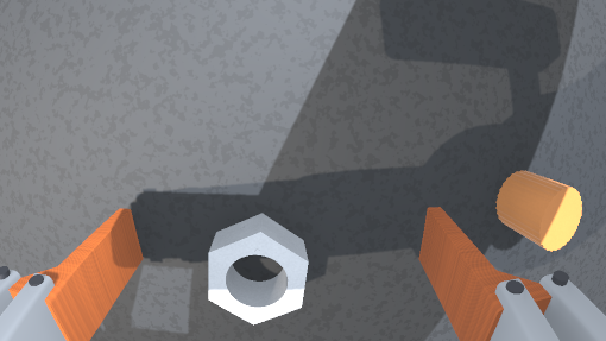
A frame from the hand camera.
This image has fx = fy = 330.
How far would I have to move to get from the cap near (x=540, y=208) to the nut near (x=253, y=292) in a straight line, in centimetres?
Best guess: 10.9 cm.

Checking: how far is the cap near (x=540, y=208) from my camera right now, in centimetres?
Somewhere near 10.0 cm.

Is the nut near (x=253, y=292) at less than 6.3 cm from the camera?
no

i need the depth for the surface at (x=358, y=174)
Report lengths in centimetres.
Depth: 11.8 cm.

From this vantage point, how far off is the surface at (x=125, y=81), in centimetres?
10.3 cm.

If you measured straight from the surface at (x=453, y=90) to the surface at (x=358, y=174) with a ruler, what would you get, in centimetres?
Best guess: 4.8 cm.

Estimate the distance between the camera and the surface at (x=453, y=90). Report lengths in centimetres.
11.4 cm or so.

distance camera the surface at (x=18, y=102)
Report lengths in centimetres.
Approximately 9.9 cm.

